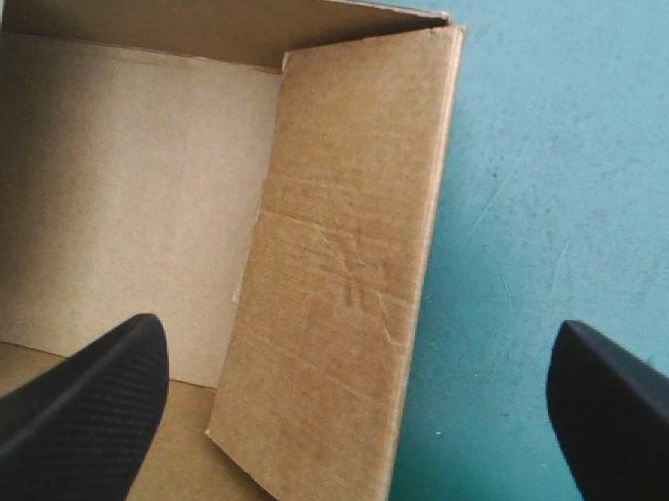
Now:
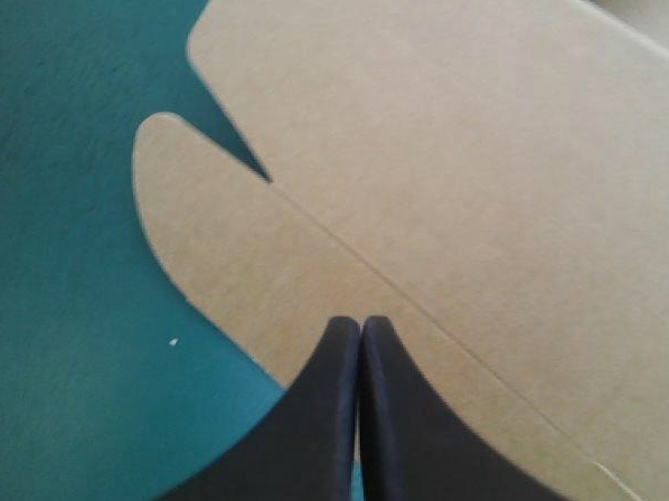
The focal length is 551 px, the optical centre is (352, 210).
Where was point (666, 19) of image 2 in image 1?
out of view
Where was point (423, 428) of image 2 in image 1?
on the gripper
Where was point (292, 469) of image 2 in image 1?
on the gripper
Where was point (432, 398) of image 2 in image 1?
on the gripper
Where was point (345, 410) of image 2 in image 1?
on the gripper
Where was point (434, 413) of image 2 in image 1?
on the gripper
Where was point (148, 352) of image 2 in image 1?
out of view
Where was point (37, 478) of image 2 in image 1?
out of view
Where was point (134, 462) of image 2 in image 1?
out of view
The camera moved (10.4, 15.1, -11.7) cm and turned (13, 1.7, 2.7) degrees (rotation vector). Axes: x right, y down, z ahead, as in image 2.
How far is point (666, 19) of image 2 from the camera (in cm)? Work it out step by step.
In image 1: out of view, so can't triangulate
Depth ≈ 37.2 cm
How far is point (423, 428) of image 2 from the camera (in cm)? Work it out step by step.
In image 1: it moves with the camera, so can't triangulate
Depth ≈ 7.7 cm
